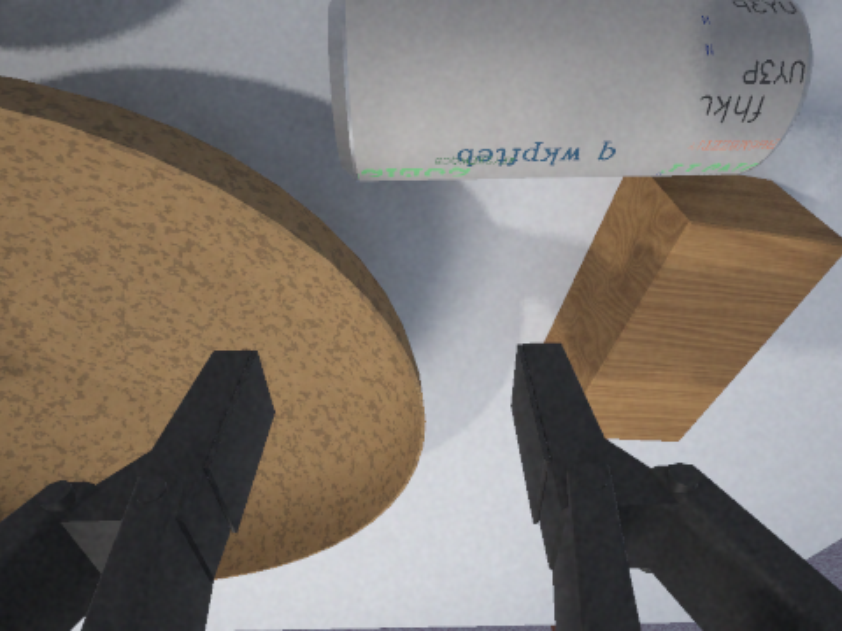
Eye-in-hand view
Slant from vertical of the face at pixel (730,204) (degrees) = 0
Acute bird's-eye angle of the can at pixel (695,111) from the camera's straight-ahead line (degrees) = 85
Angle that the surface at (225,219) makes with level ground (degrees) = 25
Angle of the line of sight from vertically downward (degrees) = 42
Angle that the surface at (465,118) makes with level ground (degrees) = 3
